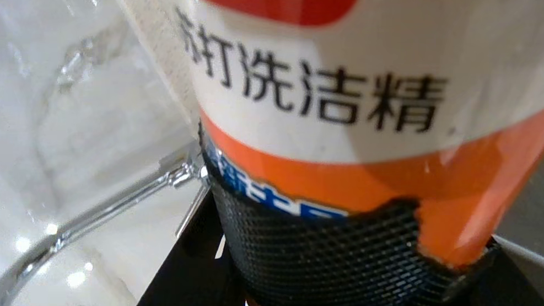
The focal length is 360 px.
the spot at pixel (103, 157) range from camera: 47.9 centimetres.
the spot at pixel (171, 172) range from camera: 44.5 centimetres.
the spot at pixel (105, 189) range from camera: 49.2 centimetres.
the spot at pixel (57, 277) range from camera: 52.9 centimetres.
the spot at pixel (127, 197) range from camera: 43.5 centimetres.
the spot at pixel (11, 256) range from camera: 49.7 centimetres.
